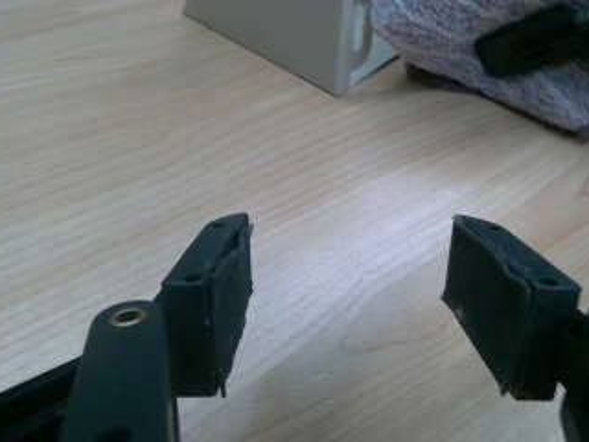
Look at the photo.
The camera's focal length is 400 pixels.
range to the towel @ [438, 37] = 7.2 inches
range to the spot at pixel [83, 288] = 5.6 inches
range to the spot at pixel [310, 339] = 5.1 inches
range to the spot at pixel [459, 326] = 5.1 inches
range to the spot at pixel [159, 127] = 7.7 inches
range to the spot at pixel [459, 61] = 7.7 inches
